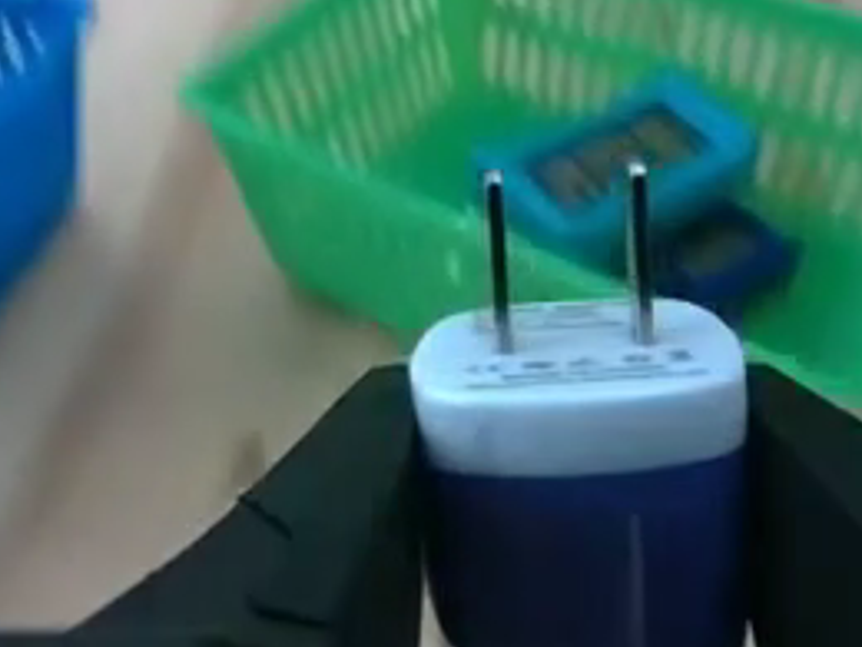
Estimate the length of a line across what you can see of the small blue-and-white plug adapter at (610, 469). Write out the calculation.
Physical span ≈ 2.5 cm
Edge pixels: (426, 469), (744, 469)
Span in pixels = 744 - 426 = 318 px
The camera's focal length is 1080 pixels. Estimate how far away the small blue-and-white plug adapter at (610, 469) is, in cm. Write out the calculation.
Depth = focal length * physical span / span in pixels = 1080 * 2.5 / 318 = 8.5 cm
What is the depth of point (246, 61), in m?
0.235
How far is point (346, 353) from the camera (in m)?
0.245
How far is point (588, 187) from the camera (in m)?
0.242
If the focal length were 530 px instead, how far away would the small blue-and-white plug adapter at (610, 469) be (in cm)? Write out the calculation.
Depth = focal length * physical span / span in pixels = 530 * 2.5 / 318 = 4.2 cm
